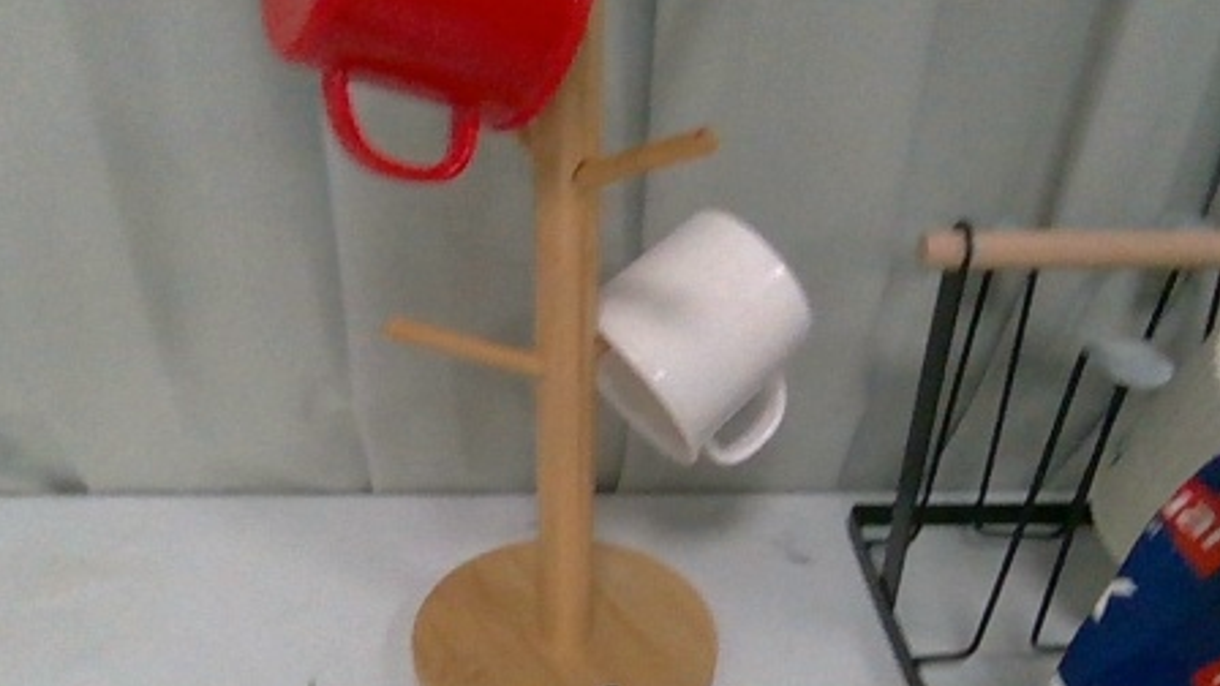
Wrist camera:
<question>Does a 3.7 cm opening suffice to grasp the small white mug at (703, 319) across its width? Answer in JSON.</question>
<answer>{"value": false}</answer>
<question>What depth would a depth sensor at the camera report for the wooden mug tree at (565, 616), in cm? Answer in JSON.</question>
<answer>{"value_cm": 42.9}</answer>
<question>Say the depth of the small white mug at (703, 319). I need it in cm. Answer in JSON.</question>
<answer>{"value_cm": 36.6}</answer>
